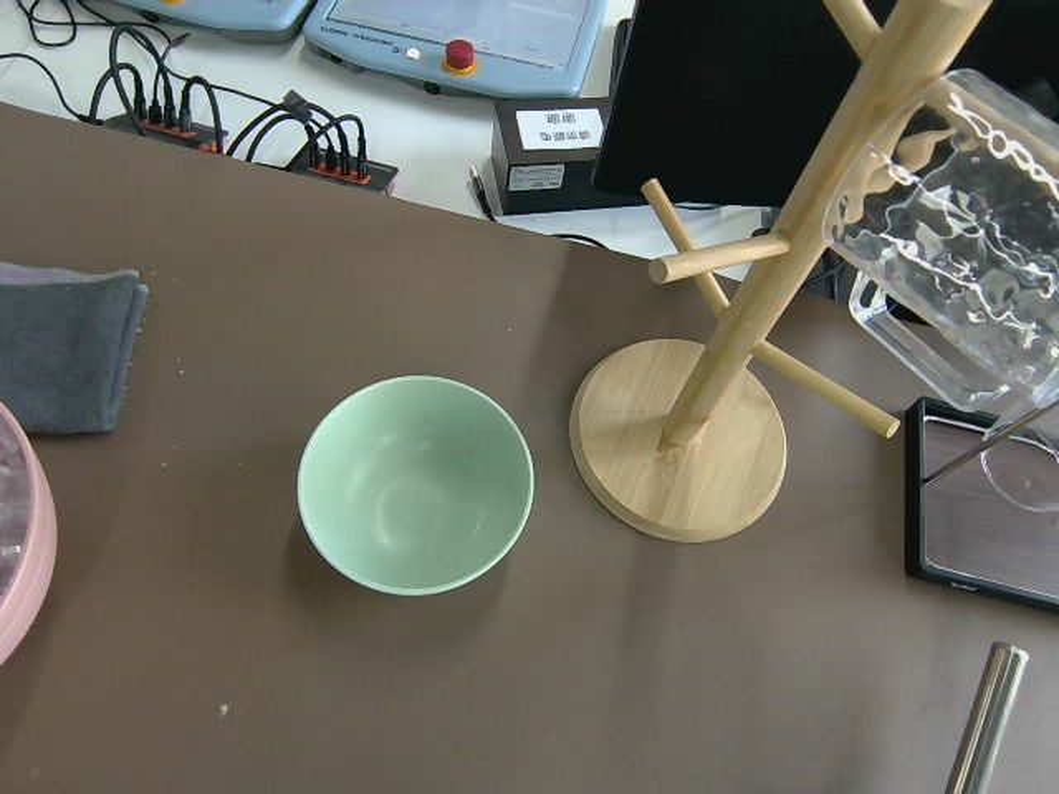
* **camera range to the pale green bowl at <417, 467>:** 49 cm
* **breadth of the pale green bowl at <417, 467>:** 13 cm
